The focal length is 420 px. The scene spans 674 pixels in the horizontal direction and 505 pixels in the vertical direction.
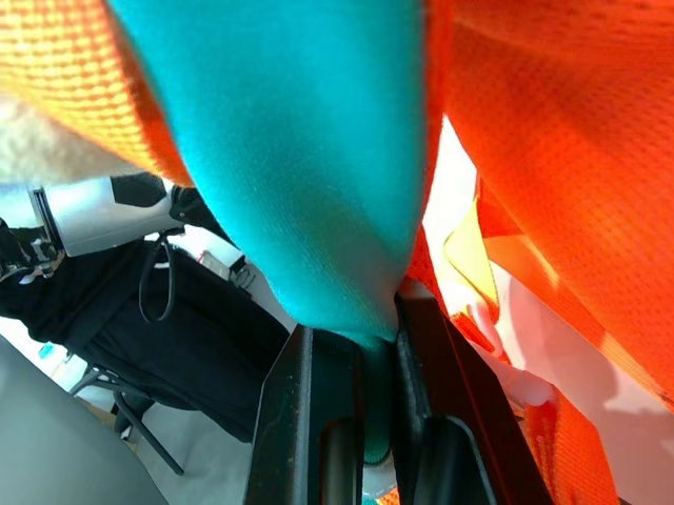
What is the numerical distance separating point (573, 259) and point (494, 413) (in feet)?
0.157

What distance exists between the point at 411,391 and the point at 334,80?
4.4 cm

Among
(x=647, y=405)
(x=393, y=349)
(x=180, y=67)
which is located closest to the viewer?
(x=180, y=67)

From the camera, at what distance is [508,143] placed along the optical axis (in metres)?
0.086

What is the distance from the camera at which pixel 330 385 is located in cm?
6.1

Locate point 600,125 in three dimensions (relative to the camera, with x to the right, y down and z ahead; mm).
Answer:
(48, -22, 73)

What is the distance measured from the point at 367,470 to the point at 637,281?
65mm

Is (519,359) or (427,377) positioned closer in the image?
(427,377)

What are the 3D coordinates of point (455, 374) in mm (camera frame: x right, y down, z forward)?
(19, 18, 62)

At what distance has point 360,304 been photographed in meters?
0.065

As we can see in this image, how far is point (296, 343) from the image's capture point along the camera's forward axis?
0.217ft

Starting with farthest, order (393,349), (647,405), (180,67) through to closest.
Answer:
1. (647,405)
2. (393,349)
3. (180,67)

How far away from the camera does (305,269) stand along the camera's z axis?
5.9 centimetres

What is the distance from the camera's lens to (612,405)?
170mm

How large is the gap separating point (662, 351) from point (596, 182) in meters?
0.042

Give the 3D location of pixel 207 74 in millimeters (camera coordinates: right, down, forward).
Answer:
(-14, -21, 48)

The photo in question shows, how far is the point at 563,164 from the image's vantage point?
8.0 centimetres

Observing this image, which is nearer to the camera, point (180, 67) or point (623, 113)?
point (180, 67)

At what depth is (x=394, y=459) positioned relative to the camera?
2.82 inches

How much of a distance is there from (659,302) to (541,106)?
46 mm

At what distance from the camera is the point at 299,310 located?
0.064m

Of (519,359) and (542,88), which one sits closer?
(542,88)

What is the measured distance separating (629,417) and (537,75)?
0.507 ft
